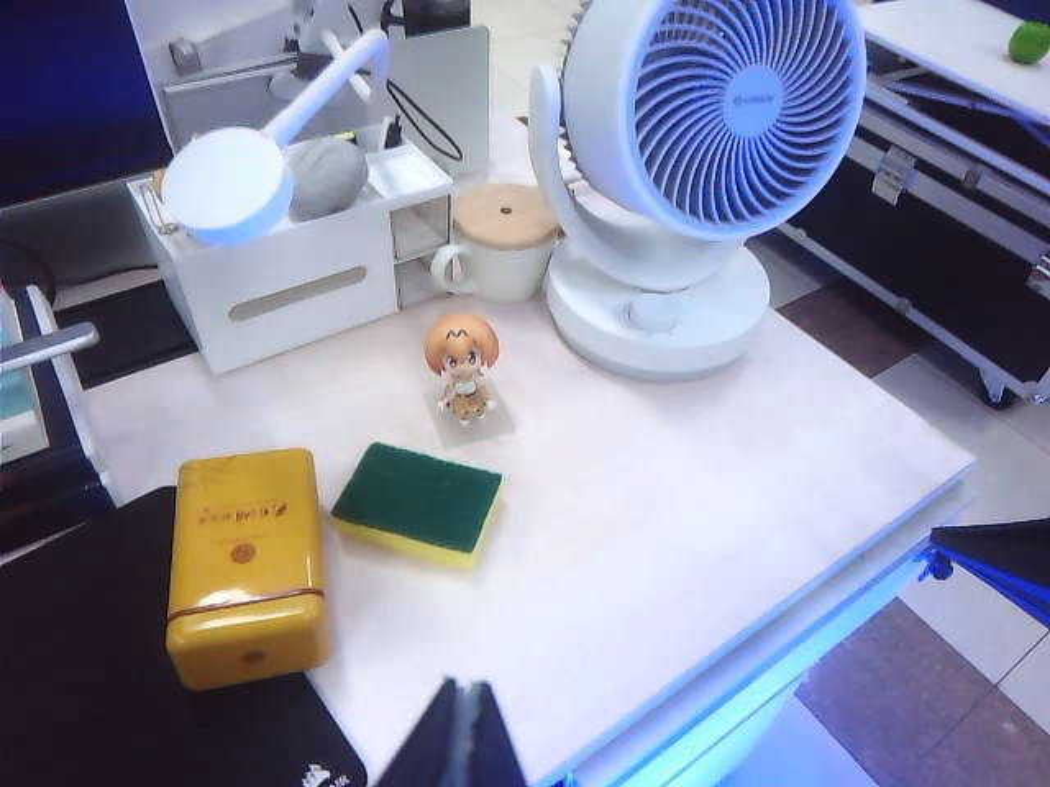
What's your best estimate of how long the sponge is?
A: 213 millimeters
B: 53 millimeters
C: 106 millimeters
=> C
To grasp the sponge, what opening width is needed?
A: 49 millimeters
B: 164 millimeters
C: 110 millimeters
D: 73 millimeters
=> D
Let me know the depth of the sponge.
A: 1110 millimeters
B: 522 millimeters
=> B
